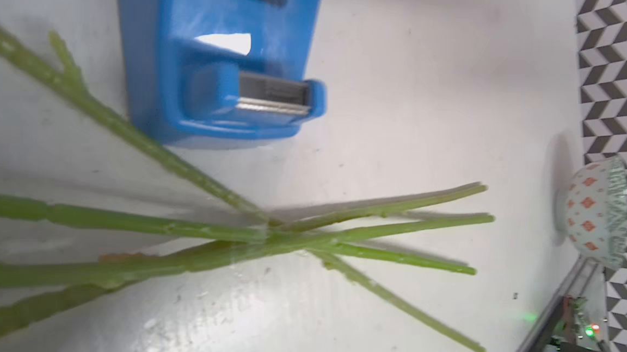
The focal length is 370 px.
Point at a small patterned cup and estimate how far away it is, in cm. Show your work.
Position in the image: (594, 201)
Opposite edges: (590, 258), (594, 162)
Span in pixels = √((594 - 590)² + (258 - 162)²) = 96 px
True span ≈ 9.8 cm
Depth = focal length × true span / span in pixels = 370 × 9.8 / 96 = 37.8 cm
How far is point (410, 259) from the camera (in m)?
0.219
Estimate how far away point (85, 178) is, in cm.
10.9
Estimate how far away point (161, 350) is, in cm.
12.3
